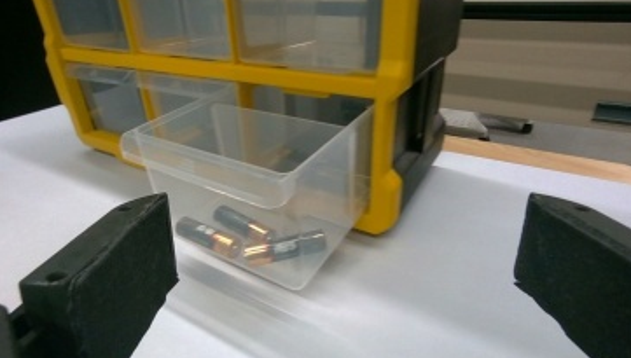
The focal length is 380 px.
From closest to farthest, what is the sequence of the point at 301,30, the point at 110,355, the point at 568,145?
the point at 110,355
the point at 301,30
the point at 568,145

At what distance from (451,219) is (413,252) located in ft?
0.19

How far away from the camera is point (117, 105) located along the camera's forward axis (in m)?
0.40

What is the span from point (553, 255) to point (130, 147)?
0.696 ft

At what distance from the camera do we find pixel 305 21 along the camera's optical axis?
24.9 cm

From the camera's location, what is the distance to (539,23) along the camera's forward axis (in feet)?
3.86

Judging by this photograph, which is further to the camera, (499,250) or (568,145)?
(568,145)

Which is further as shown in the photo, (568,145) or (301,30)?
(568,145)

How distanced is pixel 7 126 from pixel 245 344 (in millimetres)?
559

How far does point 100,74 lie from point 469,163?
38.4cm

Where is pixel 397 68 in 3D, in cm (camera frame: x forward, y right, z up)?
(22.2, 4.8, 6.4)

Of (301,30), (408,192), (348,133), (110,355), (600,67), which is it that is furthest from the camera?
(600,67)

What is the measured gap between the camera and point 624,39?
1.10 m

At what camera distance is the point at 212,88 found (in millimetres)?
305

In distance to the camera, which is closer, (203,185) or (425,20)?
(203,185)

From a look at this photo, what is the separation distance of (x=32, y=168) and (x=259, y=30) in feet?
1.09

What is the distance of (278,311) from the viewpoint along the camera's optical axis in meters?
0.23

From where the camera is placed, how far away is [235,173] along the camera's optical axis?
7.11 inches

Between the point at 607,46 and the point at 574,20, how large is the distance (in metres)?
0.33

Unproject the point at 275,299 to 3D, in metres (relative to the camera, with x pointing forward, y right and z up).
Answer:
(0.237, -0.025, -0.076)

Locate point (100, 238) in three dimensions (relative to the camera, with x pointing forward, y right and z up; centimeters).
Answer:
(7.1, -4.1, -1.1)

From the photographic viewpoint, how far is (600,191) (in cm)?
33.8

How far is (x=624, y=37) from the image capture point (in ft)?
3.60
